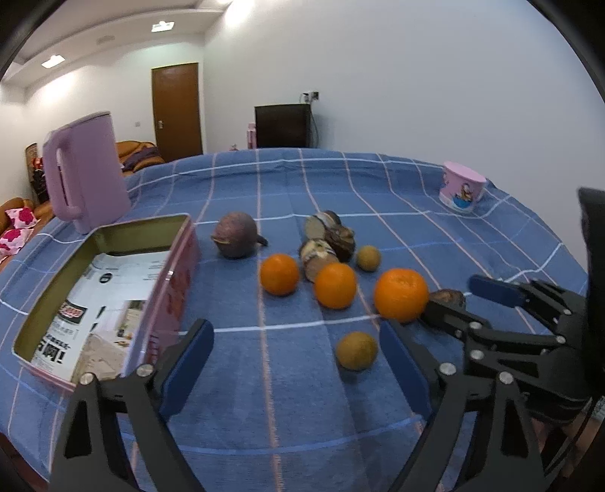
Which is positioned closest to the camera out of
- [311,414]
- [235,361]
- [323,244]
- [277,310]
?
[311,414]

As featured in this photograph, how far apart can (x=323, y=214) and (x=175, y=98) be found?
4.425 metres

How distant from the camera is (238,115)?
2480 millimetres

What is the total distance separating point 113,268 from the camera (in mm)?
219

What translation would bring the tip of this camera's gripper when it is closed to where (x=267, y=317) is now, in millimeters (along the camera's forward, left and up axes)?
(48, 22, -11)

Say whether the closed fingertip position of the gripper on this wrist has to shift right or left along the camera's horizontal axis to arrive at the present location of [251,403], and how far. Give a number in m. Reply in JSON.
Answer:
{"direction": "left", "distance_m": 0.027}

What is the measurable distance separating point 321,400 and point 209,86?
4357 millimetres

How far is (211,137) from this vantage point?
3.505 metres

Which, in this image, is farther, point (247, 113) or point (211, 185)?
point (247, 113)

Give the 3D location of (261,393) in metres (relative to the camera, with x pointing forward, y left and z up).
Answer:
(0.126, 0.021, -0.084)

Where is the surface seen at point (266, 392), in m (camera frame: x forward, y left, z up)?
(0.127, 0.019, -0.083)

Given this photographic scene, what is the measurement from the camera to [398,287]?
16.2 centimetres

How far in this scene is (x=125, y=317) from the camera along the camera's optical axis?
6.48 inches

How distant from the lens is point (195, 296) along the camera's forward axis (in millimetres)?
194

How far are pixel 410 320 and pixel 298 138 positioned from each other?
1.713 meters

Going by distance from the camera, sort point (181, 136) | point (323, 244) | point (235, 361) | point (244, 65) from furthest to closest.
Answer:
1. point (181, 136)
2. point (244, 65)
3. point (323, 244)
4. point (235, 361)

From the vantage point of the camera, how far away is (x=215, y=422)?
4.21 inches

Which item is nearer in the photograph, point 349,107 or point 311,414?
point 311,414

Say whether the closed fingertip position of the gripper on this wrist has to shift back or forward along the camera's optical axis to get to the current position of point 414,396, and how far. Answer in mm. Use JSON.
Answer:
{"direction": "back", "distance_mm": 66}

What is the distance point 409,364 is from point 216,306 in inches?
6.17

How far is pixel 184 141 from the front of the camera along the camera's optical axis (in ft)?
11.506

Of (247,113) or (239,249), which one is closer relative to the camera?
(239,249)

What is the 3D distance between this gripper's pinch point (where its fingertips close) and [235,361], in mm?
56

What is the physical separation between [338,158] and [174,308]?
0.413m

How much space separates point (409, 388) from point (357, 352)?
61mm

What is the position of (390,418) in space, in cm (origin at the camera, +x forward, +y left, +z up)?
(11.0, -5.8, -9.9)

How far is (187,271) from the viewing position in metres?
0.199
